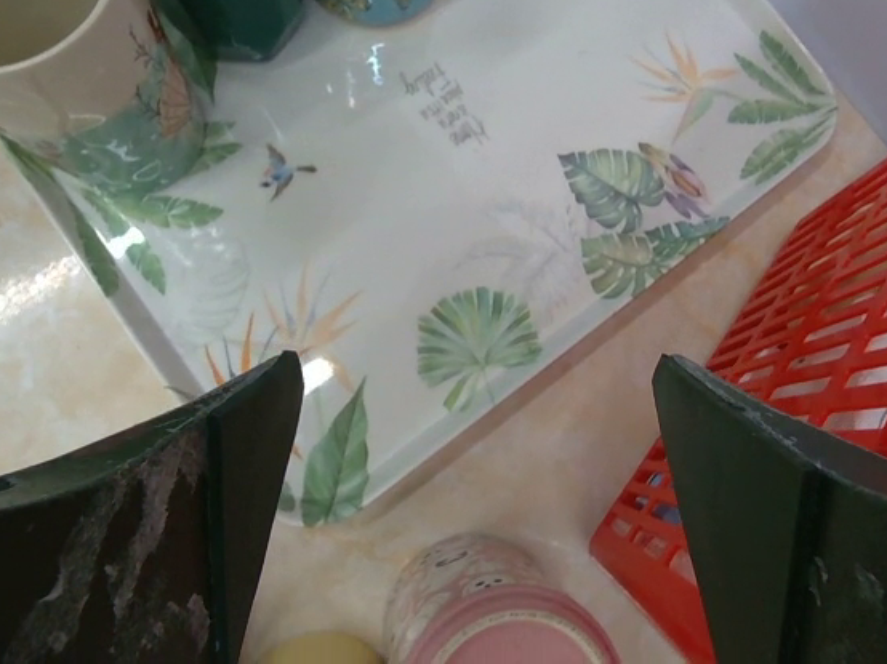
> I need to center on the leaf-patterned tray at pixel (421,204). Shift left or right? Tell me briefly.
Hmm, left.
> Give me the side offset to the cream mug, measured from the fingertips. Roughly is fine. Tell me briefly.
Just about 148 millimetres to the left.
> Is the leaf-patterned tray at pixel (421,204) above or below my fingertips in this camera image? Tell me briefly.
The leaf-patterned tray at pixel (421,204) appears above the fingertips in the camera image.
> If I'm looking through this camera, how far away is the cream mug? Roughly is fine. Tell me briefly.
Approximately 232 millimetres.
